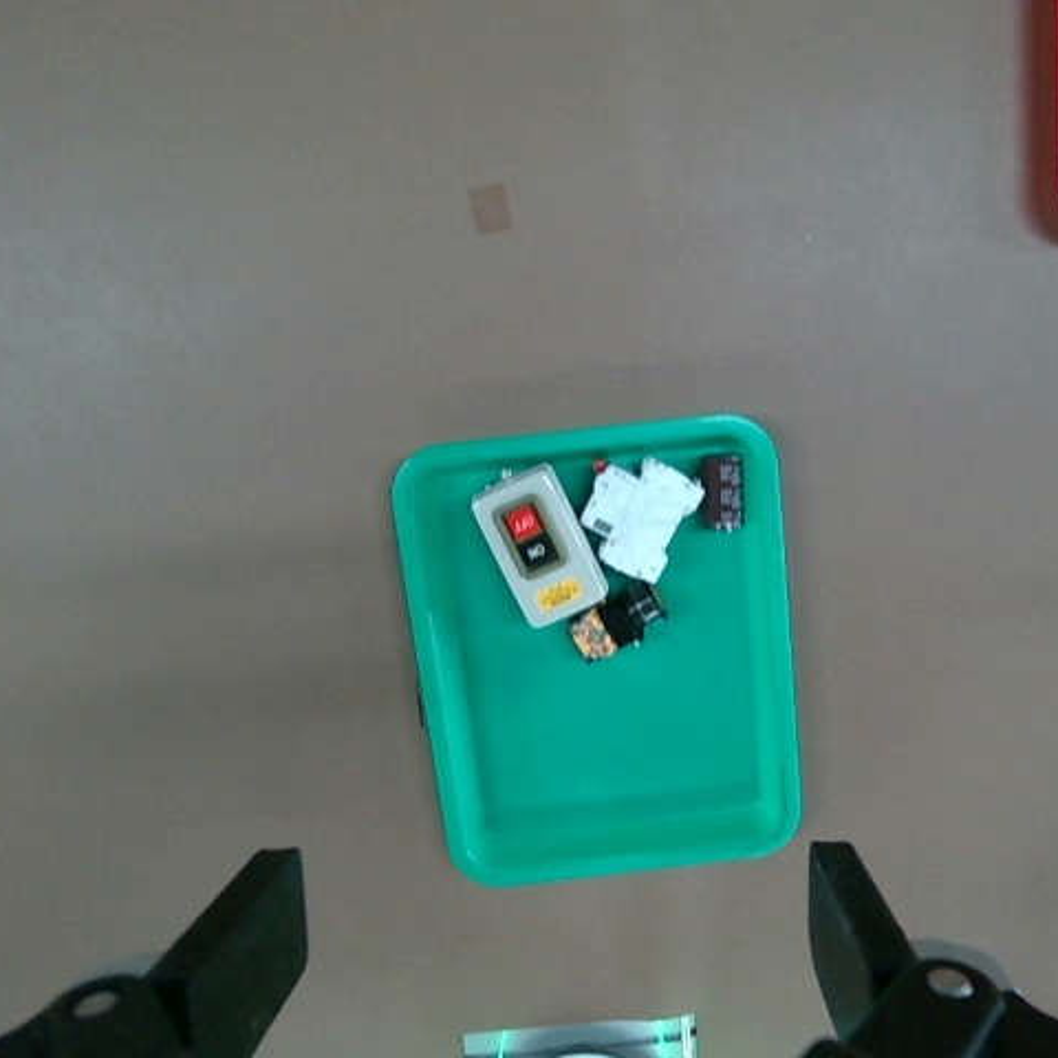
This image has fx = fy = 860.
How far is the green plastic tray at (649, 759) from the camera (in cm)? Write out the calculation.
True size: about 33.0 cm
Edges: (579, 431), (628, 869)
Apparent size = sqrt((628 - 579)^2 + (869 - 431)^2) = 441 px
Depth = focal length * true size / apparent size = 860 * 33.0 / 441 = 64.4 cm
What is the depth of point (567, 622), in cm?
62.4
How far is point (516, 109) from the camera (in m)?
0.556
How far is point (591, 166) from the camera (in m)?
0.565
